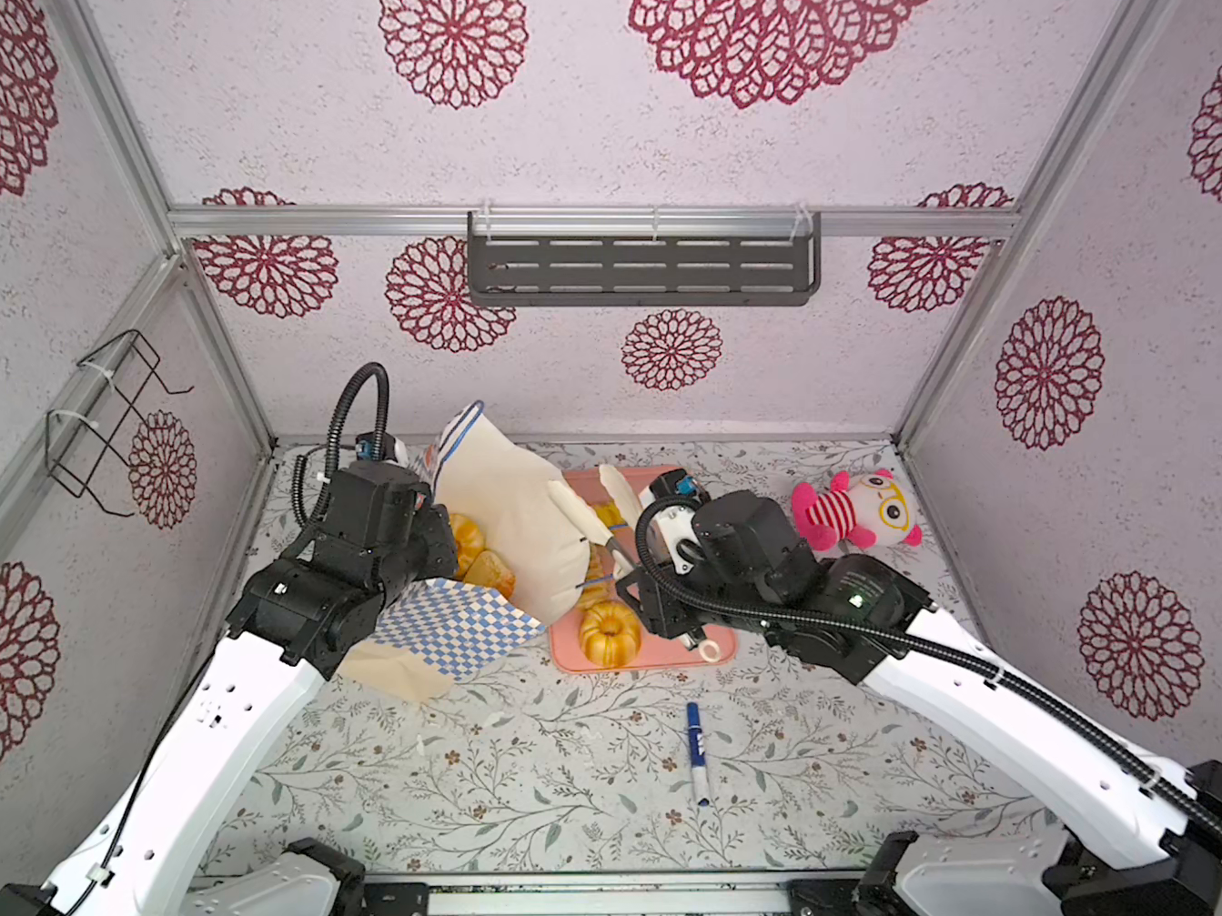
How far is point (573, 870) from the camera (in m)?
0.795
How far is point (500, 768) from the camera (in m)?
0.868
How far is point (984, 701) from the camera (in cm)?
43.8
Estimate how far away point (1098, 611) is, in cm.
85.3
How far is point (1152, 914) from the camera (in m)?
0.403
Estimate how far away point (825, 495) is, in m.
1.071
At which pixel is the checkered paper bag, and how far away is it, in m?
(427, 636), 0.807 m
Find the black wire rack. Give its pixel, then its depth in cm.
(88, 452), 77.4 cm
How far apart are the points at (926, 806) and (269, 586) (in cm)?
81.2
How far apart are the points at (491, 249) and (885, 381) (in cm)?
72.7
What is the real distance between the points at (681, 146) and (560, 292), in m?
0.242
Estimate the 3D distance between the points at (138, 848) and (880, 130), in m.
1.066
